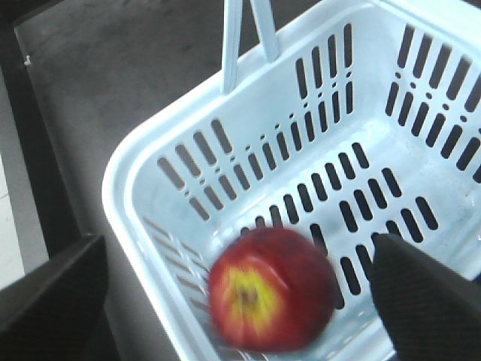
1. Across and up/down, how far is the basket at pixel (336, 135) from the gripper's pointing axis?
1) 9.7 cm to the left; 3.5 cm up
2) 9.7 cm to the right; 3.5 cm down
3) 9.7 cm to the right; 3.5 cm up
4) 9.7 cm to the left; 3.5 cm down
2) 9.7 cm to the right; 3.5 cm down
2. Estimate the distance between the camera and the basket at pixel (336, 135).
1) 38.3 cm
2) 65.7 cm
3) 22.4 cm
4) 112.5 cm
1) 38.3 cm
